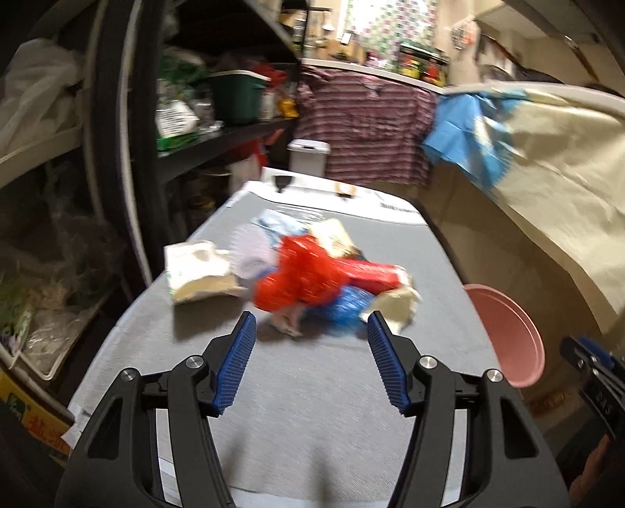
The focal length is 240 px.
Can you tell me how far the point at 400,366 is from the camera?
0.242 ft

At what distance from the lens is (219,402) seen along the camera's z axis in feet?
0.202

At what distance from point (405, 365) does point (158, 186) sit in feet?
1.123

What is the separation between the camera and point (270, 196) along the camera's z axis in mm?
559

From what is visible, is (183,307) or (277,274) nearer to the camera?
(277,274)

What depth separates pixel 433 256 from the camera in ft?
1.361

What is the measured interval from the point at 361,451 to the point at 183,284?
8.83 inches

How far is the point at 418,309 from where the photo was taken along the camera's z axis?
1.007 ft

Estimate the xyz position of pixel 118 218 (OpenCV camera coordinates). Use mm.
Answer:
(-282, -52, 263)

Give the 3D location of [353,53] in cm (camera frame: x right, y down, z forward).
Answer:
(28.7, -143.0, 124.7)

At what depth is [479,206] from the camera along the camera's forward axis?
2.458 feet

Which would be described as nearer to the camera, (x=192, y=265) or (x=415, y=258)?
(x=192, y=265)

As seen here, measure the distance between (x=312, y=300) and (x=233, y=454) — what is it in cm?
16.4

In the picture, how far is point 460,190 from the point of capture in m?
0.897

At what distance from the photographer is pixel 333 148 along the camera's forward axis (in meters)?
1.272

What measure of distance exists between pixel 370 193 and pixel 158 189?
50.3 centimetres

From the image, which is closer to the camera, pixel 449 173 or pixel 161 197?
pixel 161 197

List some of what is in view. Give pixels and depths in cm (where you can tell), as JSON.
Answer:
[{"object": "torn white carton", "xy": [195, 270]}, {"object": "small white bin", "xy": [309, 156], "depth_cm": 110.3}, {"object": "red box", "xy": [371, 274], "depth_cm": 31.7}, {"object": "cream wrapper", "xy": [395, 305], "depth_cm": 27.5}, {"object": "red plastic bag", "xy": [301, 278], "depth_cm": 22.7}, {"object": "grey table", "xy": [313, 410], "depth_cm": 18.4}]
